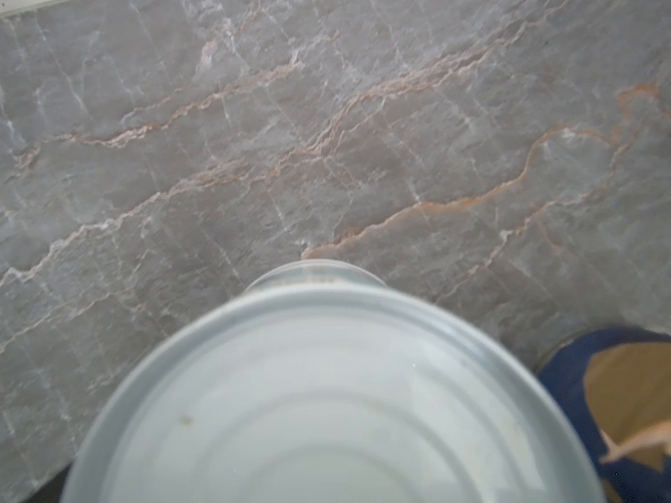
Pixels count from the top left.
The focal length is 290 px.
Please report the left/right offset of the dark-blue can at column 643, row 411 from the gripper. Tell me briefly.
My estimate is 83 mm right.
How far does the camera sit from the dark-blue can at column 643, row 411? Tell me briefly.
Its depth is about 71 mm.
